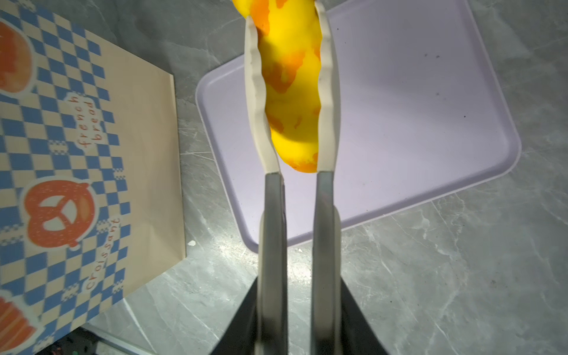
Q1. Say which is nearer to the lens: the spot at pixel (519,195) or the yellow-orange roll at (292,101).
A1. The yellow-orange roll at (292,101).

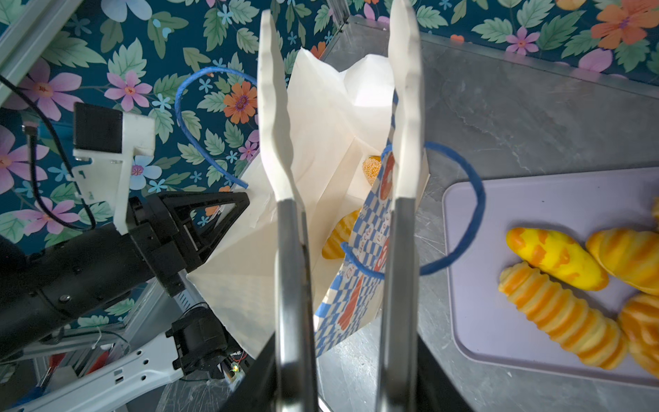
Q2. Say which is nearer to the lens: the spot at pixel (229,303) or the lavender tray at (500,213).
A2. The spot at pixel (229,303).

